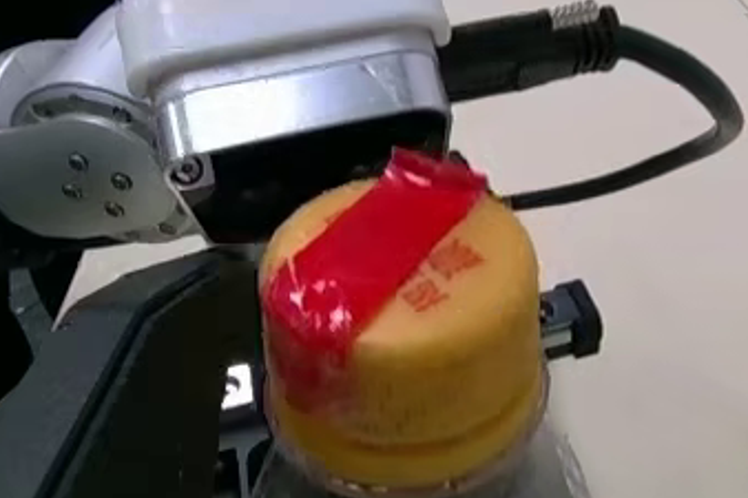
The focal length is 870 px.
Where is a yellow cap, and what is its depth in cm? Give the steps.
Location: (445, 395)
Edges: (313, 461), (536, 293)
Apparent span = sqrt((536 - 313)^2 + (461 - 293)^2) = 279 px
Actual span: about 2.8 cm
Depth = focal length * actual span / apparent span = 870 * 2.8 / 279 = 8.7 cm
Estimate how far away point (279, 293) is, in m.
0.085
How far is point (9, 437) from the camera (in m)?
0.062
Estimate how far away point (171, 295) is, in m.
0.078
